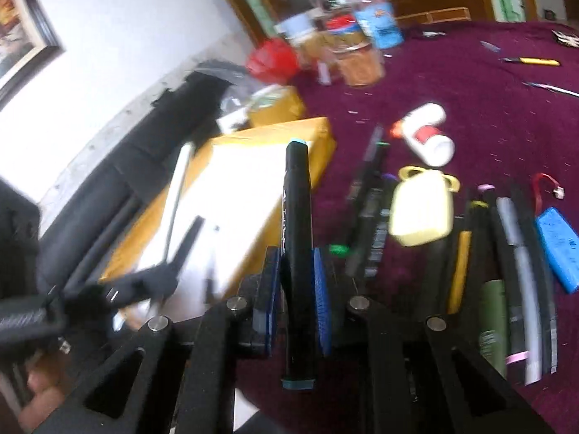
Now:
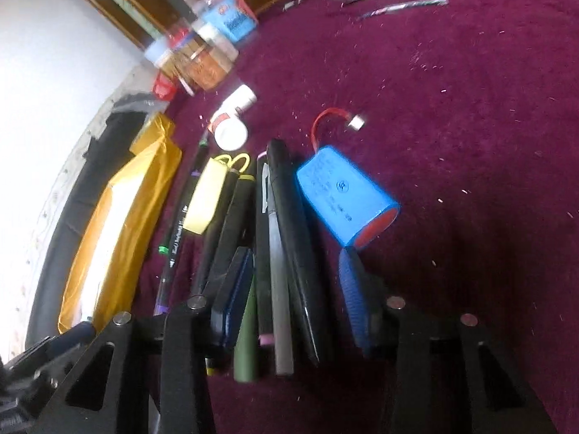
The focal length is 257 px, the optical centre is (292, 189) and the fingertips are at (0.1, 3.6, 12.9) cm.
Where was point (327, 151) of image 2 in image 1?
[554, 211]
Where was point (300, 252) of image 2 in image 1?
[551, 289]
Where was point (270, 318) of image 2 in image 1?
[524, 338]
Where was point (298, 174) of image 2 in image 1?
[539, 222]
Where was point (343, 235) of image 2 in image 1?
[575, 280]
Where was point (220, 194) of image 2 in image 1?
[448, 210]
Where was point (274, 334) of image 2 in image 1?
[529, 353]
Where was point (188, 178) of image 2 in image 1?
[368, 176]
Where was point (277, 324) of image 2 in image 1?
[533, 345]
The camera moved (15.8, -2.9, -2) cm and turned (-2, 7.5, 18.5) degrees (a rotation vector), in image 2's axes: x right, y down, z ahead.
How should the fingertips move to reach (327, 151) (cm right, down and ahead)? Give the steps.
Same point in image 1: (554, 211)
Lens distortion: too large to triangulate
Depth by eye: about 16.4 cm
Right of the camera = (x - centre x) * depth / focal length = (327 - 292) * 16.4 / 257 = 2.2 cm
Down from the camera = (y - centre y) * depth / focal length = (151 - 189) * 16.4 / 257 = -2.4 cm
From the fingertips = (right, down, depth) - fingertips = (2.2, -2.4, 16.4) - (0.1, 3.6, 12.9) = (2.1, -6.0, 3.5) cm
Is that point where the fingertips would close? no
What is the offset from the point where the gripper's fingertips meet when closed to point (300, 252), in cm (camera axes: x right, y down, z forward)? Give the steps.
Same point in image 1: (551, 289)
Lens distortion: too large to triangulate
Depth by eye: about 13.4 cm
Right of the camera = (x - centre x) * depth / focal length = (300 - 292) * 13.4 / 257 = 0.4 cm
Down from the camera = (y - centre y) * depth / focal length = (252 - 189) * 13.4 / 257 = 3.3 cm
From the fingertips = (right, down, depth) - fingertips = (0.4, 3.3, 13.4) - (0.1, 3.6, 12.9) = (0.3, -0.3, 0.5) cm
Is that point where the fingertips would close? maybe
